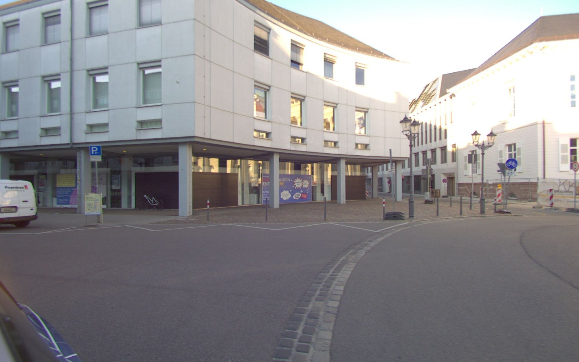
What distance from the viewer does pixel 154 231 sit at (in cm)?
1005

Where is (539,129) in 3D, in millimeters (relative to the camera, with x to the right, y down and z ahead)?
(21532, -4131, 25506)

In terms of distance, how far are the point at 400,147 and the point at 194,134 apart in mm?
17909

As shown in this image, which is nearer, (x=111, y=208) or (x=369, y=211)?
(x=369, y=211)

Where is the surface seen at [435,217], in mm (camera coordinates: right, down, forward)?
(7127, 1737, 14225)

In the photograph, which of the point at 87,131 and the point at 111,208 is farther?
the point at 111,208

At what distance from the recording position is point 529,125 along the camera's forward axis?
86.2ft

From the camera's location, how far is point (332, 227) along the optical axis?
1075 cm

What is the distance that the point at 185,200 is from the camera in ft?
47.5

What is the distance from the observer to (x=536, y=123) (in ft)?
84.0

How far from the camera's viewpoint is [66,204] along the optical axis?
19834 mm

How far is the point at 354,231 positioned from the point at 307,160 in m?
14.6

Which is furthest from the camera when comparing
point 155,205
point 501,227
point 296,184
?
point 296,184

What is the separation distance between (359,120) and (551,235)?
1672 cm

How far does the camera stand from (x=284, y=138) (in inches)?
757

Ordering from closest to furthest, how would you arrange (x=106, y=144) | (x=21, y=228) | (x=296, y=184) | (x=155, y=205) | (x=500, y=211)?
(x=21, y=228) → (x=106, y=144) → (x=155, y=205) → (x=500, y=211) → (x=296, y=184)

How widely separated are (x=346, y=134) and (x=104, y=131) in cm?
1582

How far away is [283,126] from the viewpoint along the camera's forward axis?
19110 mm

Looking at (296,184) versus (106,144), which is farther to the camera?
(296,184)

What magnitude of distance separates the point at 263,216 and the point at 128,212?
26.4ft

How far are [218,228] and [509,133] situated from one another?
1187 inches

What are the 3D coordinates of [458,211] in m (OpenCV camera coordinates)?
(10.49, 1.87, 18.16)

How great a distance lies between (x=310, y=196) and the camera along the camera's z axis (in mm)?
24921
